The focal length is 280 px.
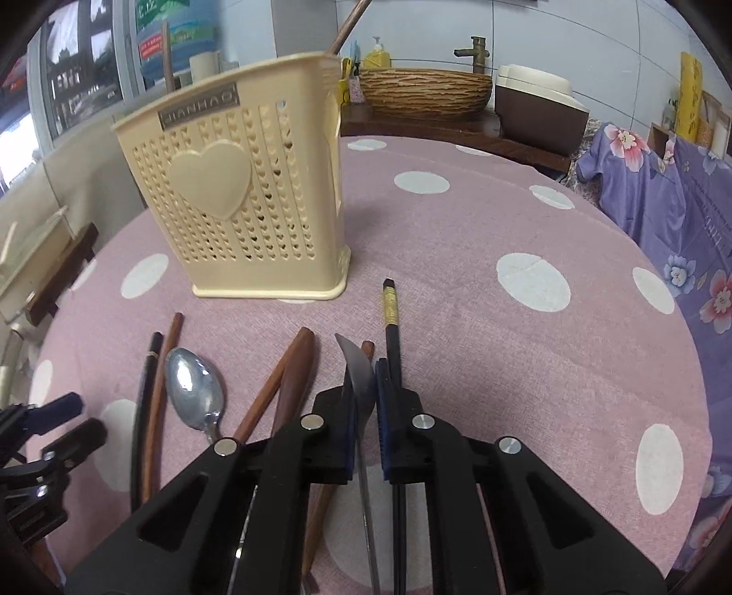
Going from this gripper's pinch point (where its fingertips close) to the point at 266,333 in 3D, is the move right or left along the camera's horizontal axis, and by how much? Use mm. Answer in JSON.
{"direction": "left", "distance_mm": 67}

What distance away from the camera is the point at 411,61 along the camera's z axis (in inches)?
29.81

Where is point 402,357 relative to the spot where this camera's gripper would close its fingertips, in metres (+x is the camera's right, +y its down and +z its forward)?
(0.021, 0.000, 0.032)

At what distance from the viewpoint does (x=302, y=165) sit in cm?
12.6

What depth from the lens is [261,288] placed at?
197mm

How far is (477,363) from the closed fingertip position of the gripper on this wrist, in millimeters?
71

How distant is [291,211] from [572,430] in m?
0.21

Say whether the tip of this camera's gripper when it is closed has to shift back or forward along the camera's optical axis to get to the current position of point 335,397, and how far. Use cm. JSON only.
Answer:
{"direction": "back", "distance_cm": 3.4}

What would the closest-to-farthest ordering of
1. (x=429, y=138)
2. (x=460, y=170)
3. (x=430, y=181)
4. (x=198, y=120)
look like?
1. (x=198, y=120)
2. (x=430, y=181)
3. (x=460, y=170)
4. (x=429, y=138)

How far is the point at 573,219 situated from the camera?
267mm

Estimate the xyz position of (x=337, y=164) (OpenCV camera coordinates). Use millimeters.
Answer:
(-18, -85, 167)

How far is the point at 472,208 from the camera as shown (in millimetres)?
277

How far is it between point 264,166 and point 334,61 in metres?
0.07

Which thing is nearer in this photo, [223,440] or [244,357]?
[223,440]

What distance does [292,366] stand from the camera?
0.15 metres

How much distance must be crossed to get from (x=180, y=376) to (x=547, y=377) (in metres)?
0.22

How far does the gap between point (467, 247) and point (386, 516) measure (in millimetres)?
209

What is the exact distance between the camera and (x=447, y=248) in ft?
0.76

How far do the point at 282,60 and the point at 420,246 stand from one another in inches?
7.10

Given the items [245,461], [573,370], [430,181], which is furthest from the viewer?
[430,181]

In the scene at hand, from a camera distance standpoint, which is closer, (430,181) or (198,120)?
(198,120)

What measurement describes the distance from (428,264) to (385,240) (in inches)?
1.82

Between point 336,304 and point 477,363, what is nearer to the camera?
point 477,363

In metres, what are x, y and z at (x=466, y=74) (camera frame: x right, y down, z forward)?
(0.241, -0.527, 0.481)

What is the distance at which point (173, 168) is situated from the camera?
12.2 centimetres

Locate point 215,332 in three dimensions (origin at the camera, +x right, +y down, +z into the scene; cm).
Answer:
(-10.7, 2.6, 18.1)

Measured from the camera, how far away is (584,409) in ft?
0.40
